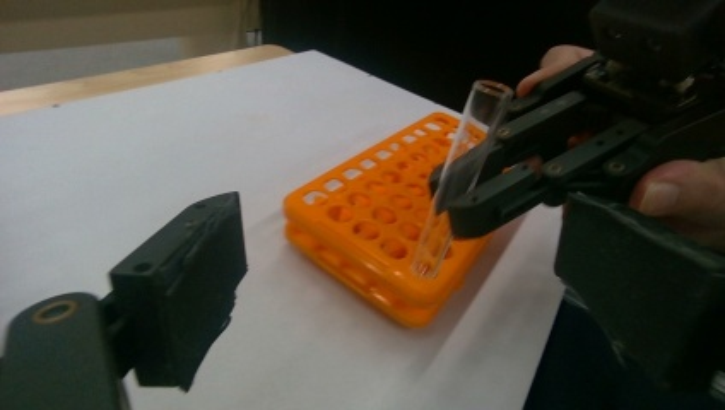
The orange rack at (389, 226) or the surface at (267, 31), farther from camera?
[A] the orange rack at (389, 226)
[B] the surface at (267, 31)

[B] the surface at (267, 31)

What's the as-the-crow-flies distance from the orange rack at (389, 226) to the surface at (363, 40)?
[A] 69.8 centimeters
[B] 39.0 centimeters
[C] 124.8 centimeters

[C] 124.8 centimeters

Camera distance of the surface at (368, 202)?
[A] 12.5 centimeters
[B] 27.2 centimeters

[B] 27.2 centimeters

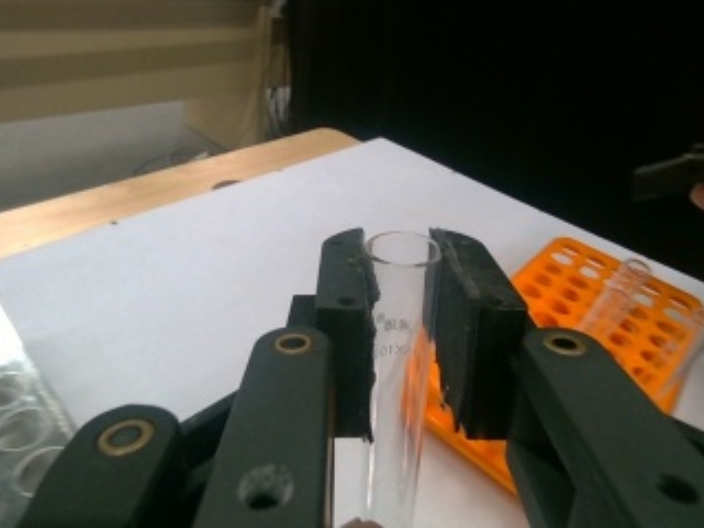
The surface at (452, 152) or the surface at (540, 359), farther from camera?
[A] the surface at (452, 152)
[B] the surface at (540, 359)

[A] the surface at (452, 152)

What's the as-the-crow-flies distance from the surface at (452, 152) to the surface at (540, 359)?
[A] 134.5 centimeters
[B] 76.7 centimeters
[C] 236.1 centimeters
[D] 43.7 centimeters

[A] 134.5 centimeters

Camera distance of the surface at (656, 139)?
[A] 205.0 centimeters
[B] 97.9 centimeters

[B] 97.9 centimeters

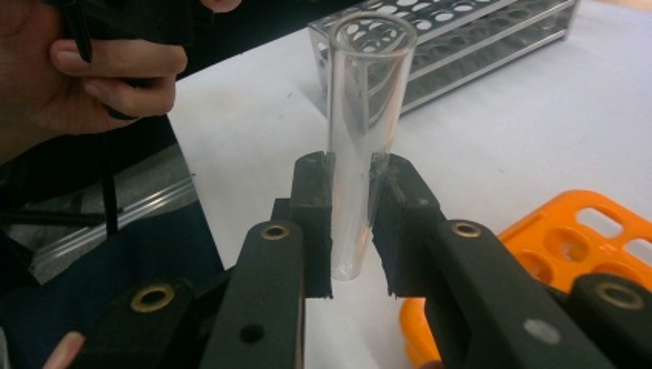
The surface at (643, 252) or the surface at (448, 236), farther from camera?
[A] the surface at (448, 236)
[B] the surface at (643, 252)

[B] the surface at (643, 252)

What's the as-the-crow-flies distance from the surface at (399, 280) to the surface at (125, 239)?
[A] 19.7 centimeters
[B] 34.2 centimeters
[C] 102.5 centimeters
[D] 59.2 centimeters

[B] 34.2 centimeters

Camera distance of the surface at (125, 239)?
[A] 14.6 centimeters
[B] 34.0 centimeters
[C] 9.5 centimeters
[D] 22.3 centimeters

[B] 34.0 centimeters

